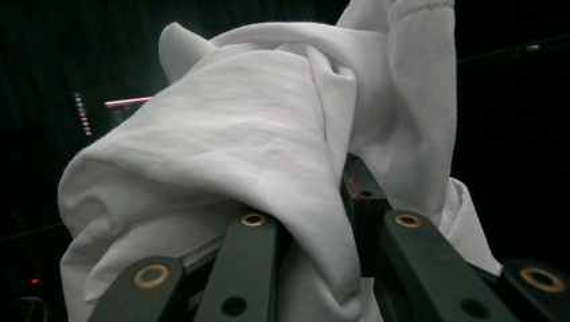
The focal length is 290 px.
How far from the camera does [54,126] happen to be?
62.19 inches

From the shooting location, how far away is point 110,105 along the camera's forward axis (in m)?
1.478

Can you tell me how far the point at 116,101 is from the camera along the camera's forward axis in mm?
1485

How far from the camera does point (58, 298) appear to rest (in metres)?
1.477

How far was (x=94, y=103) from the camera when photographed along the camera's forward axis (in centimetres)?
146.9

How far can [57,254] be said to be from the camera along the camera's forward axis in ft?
4.807

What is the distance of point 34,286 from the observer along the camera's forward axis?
146.8 cm

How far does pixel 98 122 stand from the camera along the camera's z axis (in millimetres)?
1468

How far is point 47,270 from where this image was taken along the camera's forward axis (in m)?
1.470
